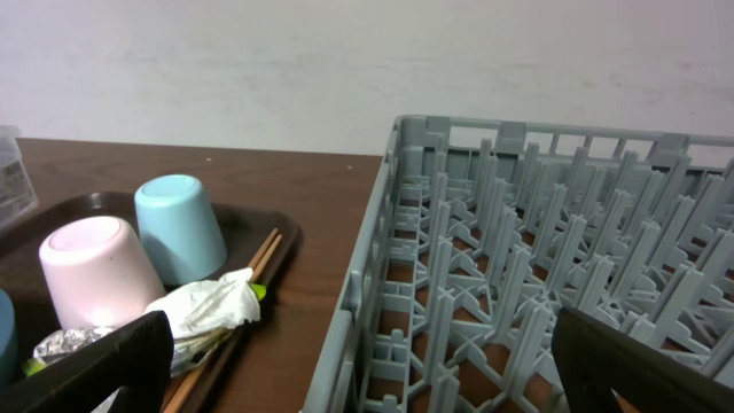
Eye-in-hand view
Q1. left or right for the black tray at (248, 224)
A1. left

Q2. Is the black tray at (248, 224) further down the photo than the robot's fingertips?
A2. no

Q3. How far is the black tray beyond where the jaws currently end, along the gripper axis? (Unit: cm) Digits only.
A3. 30.9

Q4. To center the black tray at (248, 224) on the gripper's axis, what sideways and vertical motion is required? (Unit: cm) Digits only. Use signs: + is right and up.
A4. [-13.5, -12.7]

